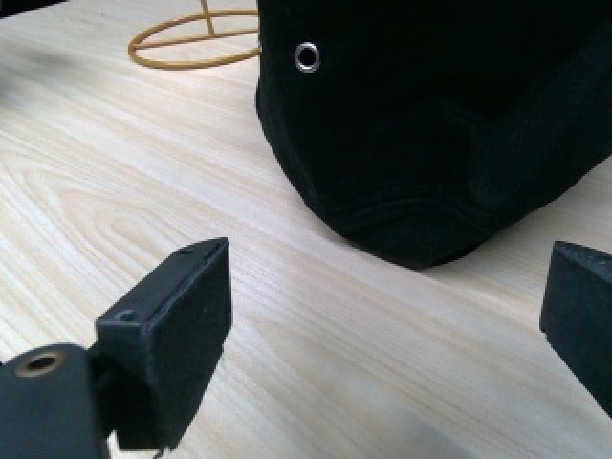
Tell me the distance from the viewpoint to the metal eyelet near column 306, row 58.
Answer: 13.1 centimetres
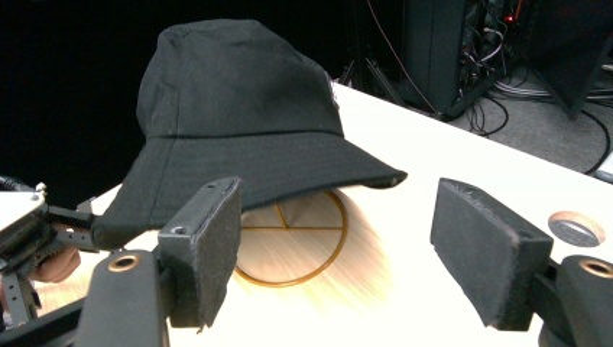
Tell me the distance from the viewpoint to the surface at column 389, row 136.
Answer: 49.2 centimetres
